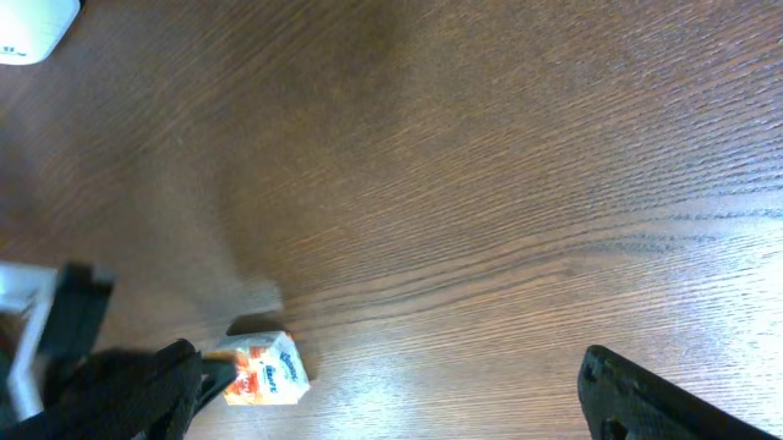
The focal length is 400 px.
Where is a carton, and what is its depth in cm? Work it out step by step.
Pixel: (261, 368)
Edge pixels: (254, 332), (261, 404)
Apparent span = √((261 − 254)² + (404 − 332)²) = 72 px
Physical span ≈ 5.3 cm
Distance = focal length × physical span ÷ apparent span = 400 × 5.3 ÷ 72 = 29.4 cm
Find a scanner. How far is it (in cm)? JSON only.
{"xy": [29, 28], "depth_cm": 26.3}
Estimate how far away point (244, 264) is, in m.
0.296
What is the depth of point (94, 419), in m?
0.062
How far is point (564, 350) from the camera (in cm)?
22.1
